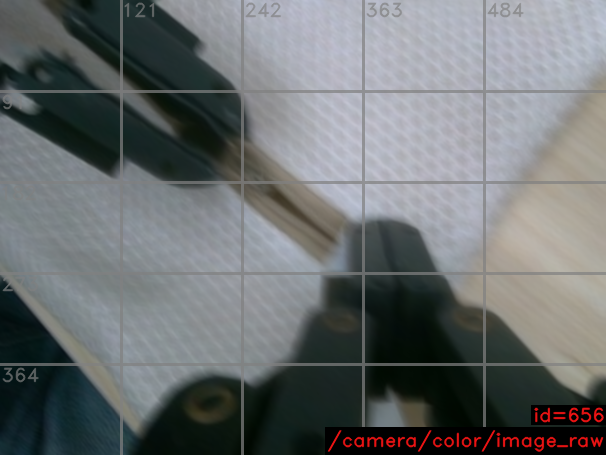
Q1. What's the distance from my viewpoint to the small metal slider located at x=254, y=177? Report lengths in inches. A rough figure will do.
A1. around 5 in

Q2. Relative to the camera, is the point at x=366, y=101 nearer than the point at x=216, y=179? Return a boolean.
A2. false

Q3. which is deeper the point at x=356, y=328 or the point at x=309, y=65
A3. the point at x=309, y=65

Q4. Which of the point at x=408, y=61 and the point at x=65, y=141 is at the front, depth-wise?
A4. the point at x=65, y=141

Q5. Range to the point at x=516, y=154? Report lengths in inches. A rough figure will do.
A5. around 4 in

